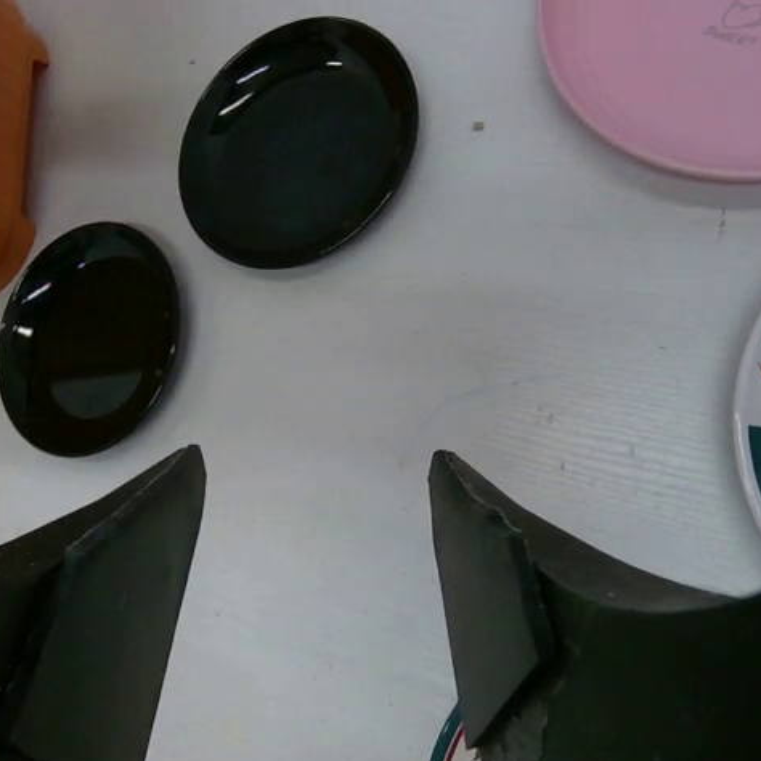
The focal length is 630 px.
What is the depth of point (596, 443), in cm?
28.1
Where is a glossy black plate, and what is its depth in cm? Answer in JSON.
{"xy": [301, 135], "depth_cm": 36.3}
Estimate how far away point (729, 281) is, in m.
0.270
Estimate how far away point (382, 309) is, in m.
0.333
